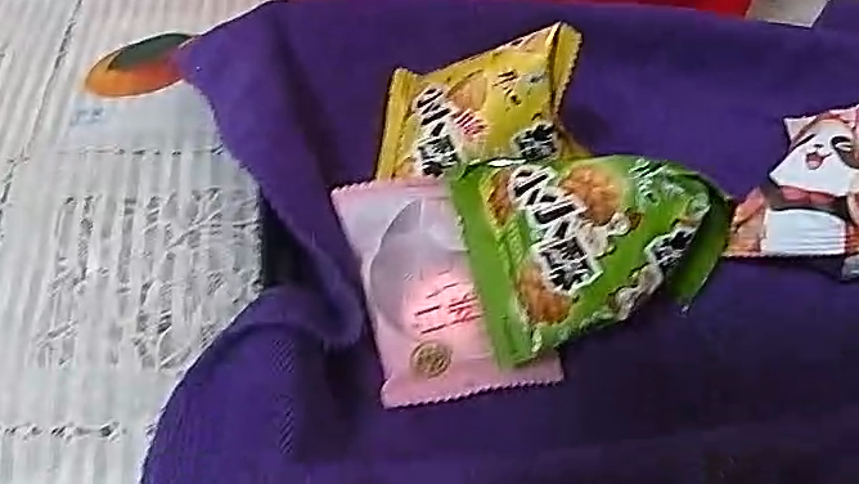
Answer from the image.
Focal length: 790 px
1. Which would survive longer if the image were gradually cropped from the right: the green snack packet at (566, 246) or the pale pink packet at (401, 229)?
the pale pink packet
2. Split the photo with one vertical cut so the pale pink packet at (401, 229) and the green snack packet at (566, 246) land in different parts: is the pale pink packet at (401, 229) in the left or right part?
left
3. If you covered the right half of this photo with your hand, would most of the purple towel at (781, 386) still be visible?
no
